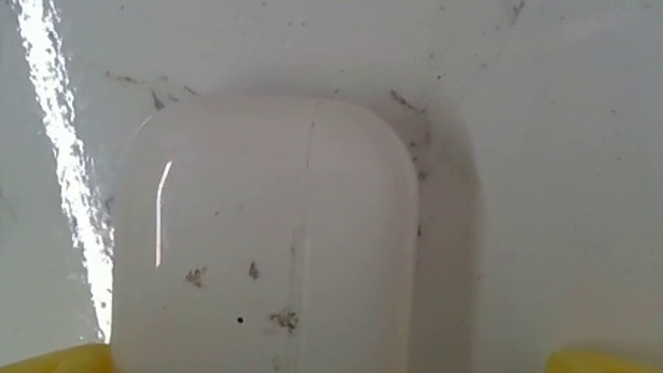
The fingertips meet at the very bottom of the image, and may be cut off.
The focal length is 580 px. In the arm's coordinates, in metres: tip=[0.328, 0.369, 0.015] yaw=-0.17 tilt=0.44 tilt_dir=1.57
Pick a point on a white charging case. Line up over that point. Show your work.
White charging case: pixel (264, 286)
Spot straight below the gripper: (332, 371)
Error right in the picture ≈ -0.007 m
Error up in the picture ≈ 0.017 m
Picture right, in the arm's axes = (cos(yaw), sin(yaw)) = (cos(-0.17), sin(-0.17)) = (0.986, -0.169)
Picture up, in the arm's axes = (-sin(yaw), cos(yaw)) = (0.169, 0.986)
Move = error right × picture right + error up × picture up = -0.007 × (0.986, -0.169) + 0.017 × (0.169, 0.986) = (-0.004, 0.018) m
Target = tip + move = (0.328, 0.369) + (-0.004, 0.018) = (0.324, 0.387) m
Distance to move = √((-0.004)² + 0.018²) = 0.018 m
Lined up before the move (within 0.02 m)? 0.018 < 0.02, so yes
